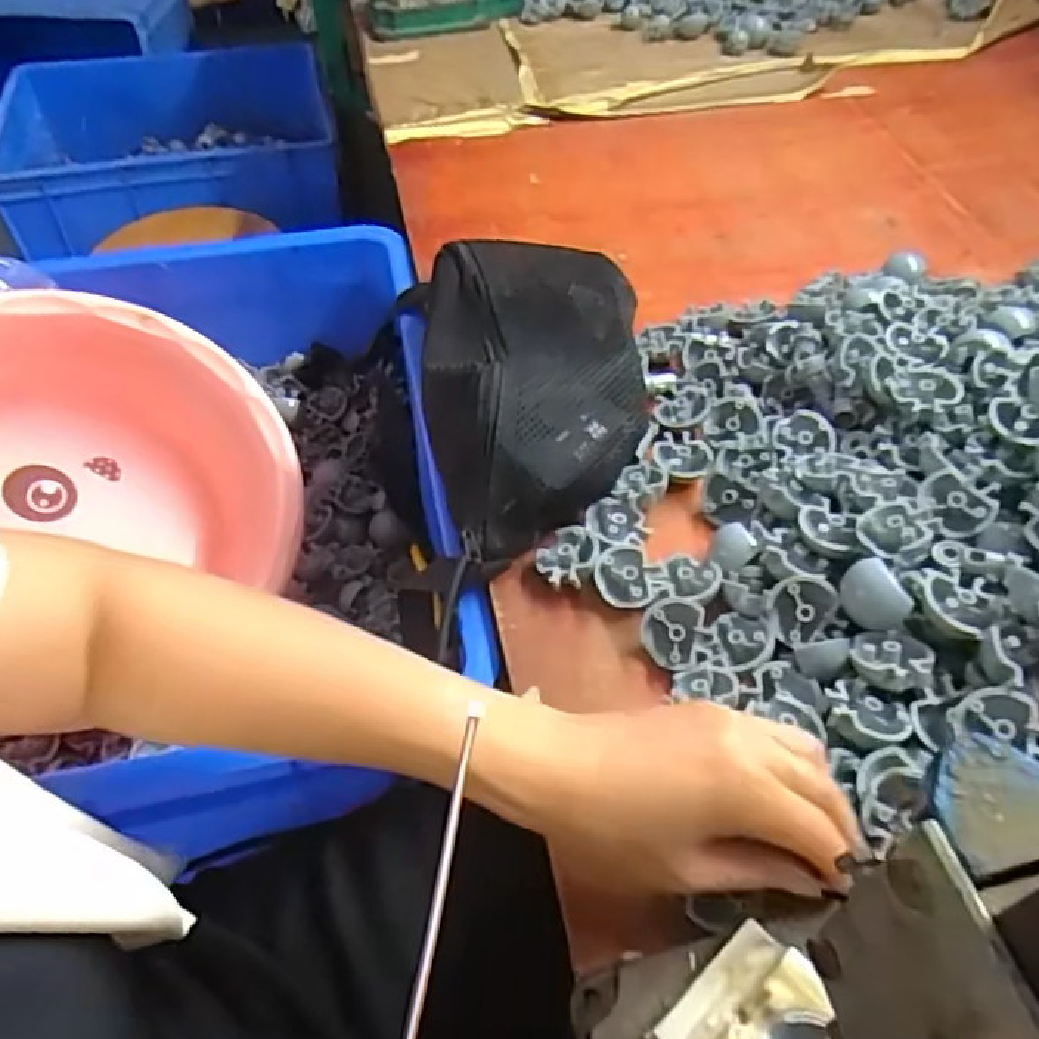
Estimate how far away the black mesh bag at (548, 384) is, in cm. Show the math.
Edges: (502, 241), (502, 568)
Real size ≈ 21.2 cm
Size in the image = 568 - 241 = 327 px
Focal length ≈ 840 px
Depth = focal length * real size / size in the image = 840 * 21.2 / 327 = 54.5 cm
